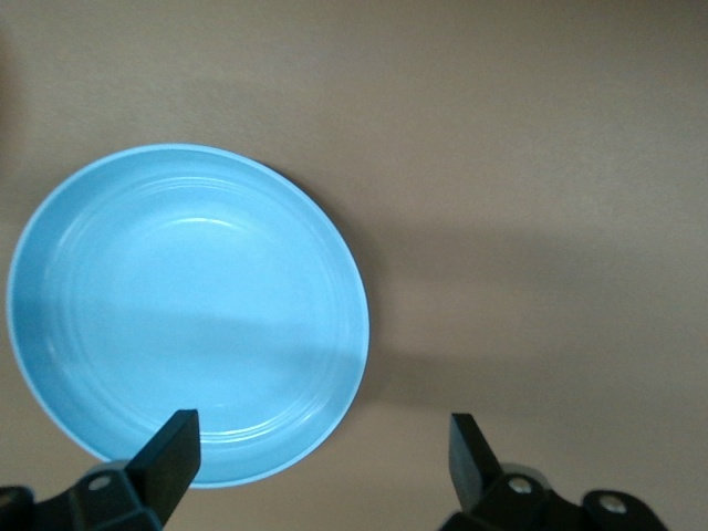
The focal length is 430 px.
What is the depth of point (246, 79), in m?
0.232
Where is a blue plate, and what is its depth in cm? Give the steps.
Position in the image: (187, 311)
Edges: (12, 259), (364, 365)
Apparent size = sqrt((364 - 12)**2 + (365 - 259)**2) = 368 px
True size ~ 19.9 cm
Depth = focal length * true size / apparent size = 430 * 19.9 / 368 = 23.3 cm
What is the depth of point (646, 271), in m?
0.253
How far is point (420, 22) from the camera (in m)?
0.227
